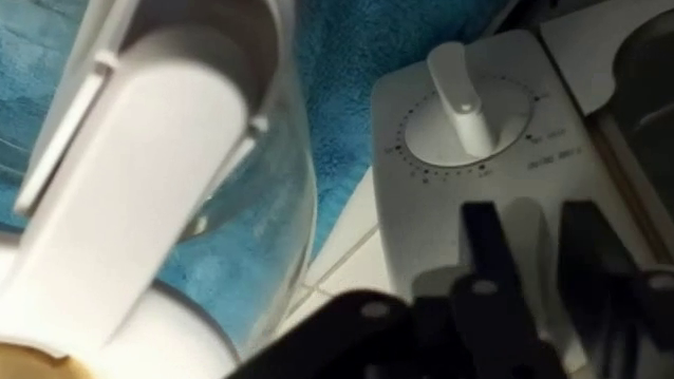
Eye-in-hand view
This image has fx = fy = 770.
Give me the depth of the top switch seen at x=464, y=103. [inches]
About 8.2in from the camera.
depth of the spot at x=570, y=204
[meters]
About 0.160m.
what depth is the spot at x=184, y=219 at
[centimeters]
13.8cm or so.
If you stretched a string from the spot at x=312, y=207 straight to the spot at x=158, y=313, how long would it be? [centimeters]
Best guess: 8.2cm.
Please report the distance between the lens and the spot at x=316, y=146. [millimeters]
Around 301mm.
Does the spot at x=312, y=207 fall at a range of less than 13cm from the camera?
No
